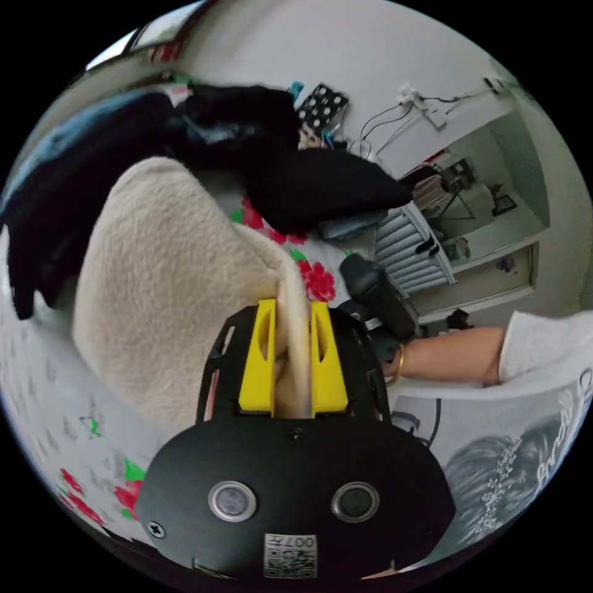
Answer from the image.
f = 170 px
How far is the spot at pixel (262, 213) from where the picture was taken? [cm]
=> About 29.0 cm.
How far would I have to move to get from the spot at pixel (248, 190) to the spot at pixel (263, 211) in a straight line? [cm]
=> roughly 5.6 cm
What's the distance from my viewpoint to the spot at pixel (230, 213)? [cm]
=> Maybe 26.2 cm.
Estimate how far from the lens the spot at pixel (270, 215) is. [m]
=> I'd say 0.289 m.
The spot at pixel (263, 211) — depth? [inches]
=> Approximately 11.3 in.
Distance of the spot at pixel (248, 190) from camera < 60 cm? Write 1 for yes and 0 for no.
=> 1
